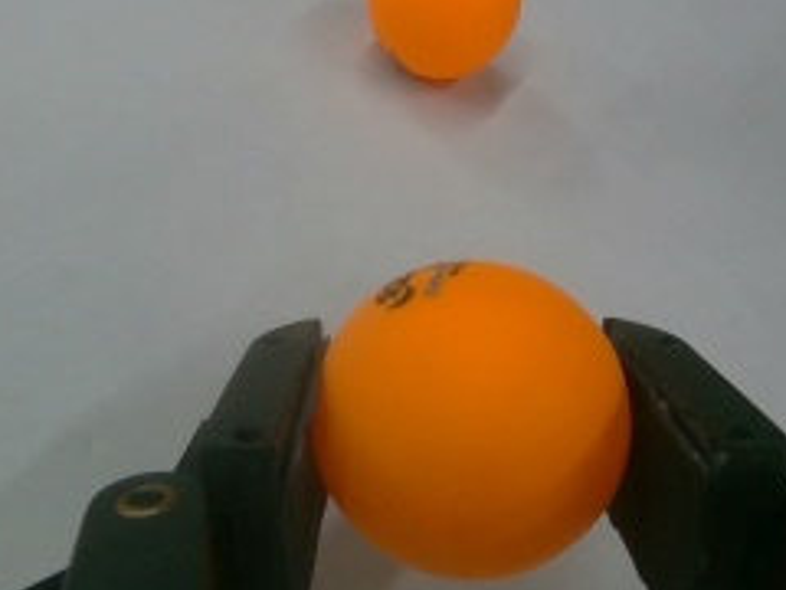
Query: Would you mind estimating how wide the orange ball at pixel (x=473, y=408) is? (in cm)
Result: 3.4
